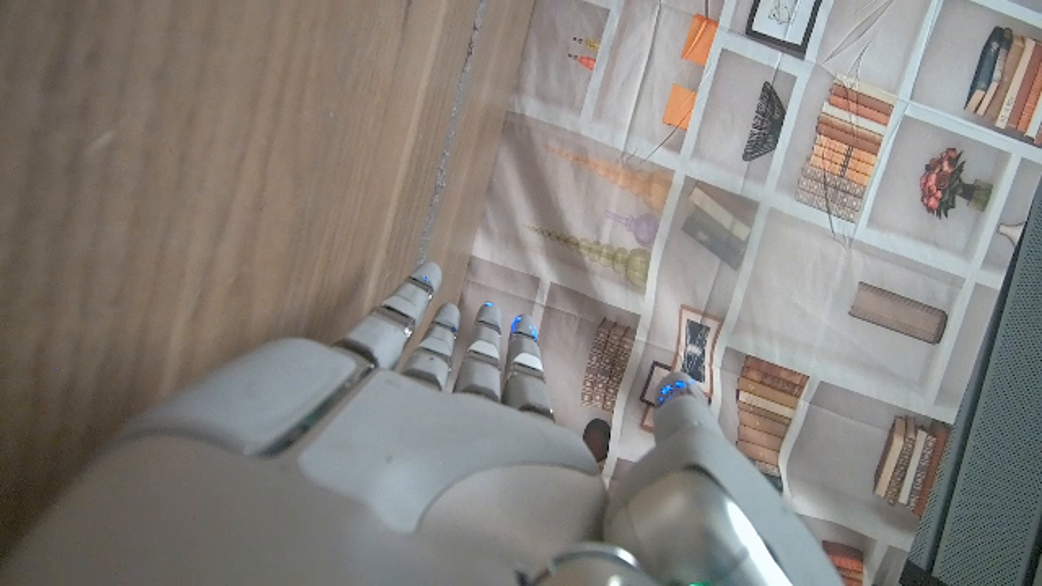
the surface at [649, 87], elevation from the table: 19.6 cm
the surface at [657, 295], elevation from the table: 29.1 cm
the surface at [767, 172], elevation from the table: 40.3 cm
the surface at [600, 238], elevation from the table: 18.3 cm
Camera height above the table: 8.5 cm
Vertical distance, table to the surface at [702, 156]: 30.0 cm
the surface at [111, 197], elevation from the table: 0.0 cm
